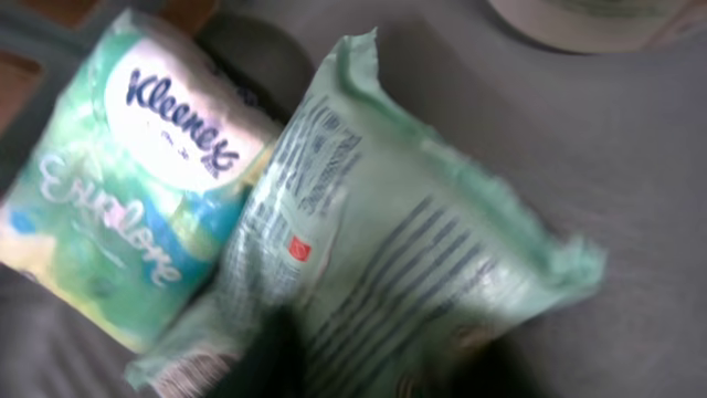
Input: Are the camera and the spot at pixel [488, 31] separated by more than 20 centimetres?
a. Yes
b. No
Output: b. No
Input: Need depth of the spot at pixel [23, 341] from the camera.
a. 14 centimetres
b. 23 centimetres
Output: a. 14 centimetres
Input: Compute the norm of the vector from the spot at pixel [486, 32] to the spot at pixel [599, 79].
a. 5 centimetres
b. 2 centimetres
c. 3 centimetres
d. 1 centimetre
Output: c. 3 centimetres
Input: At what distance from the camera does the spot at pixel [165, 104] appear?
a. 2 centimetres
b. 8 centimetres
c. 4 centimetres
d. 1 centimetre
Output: b. 8 centimetres
